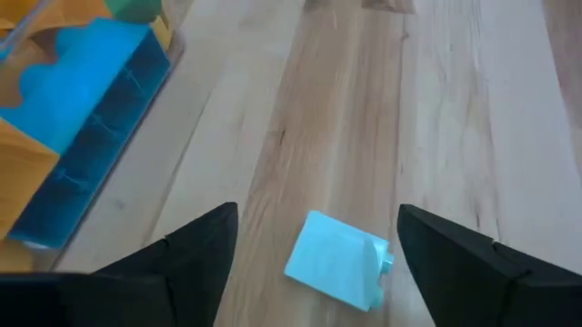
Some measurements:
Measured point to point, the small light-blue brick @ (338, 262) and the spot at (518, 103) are 15.6 cm apart.
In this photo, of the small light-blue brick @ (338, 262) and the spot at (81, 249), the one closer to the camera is the small light-blue brick @ (338, 262).
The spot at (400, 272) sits 14.3 cm from the camera.
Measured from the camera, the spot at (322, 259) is 13.2 cm away.
